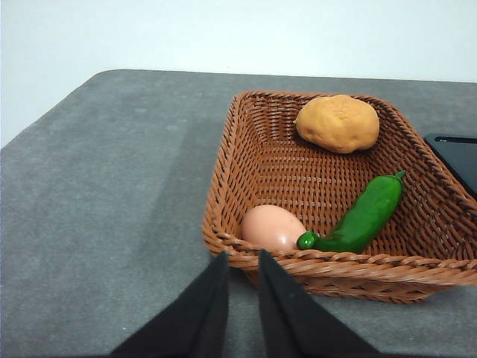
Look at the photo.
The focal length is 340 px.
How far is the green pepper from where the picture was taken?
272 millimetres
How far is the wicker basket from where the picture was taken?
352 millimetres
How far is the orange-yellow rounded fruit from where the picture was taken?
370 millimetres
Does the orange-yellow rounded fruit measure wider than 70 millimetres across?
Yes
